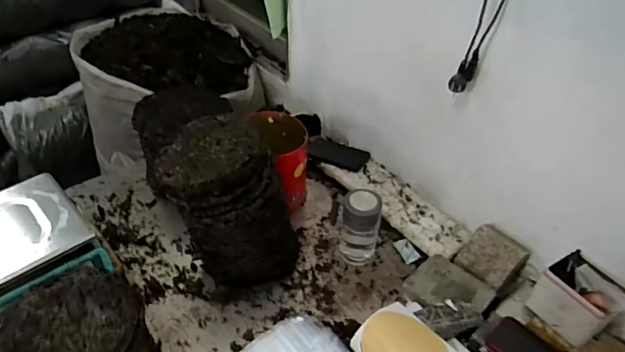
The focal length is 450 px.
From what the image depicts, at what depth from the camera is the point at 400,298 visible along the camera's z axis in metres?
0.923

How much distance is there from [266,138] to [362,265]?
382 mm

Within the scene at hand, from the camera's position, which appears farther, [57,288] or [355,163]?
[355,163]

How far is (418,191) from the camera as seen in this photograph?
1.129m

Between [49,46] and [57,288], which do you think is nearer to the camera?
[57,288]

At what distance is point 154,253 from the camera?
100.4 cm

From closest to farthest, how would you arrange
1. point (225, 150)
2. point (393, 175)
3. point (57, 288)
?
point (57, 288), point (225, 150), point (393, 175)

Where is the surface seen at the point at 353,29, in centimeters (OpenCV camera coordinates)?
(9.3, -33.6, 110.0)

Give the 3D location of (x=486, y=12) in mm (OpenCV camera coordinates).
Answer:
(278, -258, 766)

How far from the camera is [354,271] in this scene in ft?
3.207

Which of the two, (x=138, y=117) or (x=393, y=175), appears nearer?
(x=138, y=117)

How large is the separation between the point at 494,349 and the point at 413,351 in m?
0.146

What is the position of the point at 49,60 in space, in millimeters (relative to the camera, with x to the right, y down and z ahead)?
(-972, -419, 1697)

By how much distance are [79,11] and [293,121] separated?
1154mm

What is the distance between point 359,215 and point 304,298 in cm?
20.6

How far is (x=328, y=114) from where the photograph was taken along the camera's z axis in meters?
1.296

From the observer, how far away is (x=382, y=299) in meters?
0.922

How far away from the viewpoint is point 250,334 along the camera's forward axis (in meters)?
0.855

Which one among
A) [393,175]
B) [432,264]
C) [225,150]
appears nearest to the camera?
[225,150]

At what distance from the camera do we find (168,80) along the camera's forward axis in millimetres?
1238

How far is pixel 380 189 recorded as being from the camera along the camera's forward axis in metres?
1.113

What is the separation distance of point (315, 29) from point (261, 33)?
372 mm

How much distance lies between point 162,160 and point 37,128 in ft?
3.176
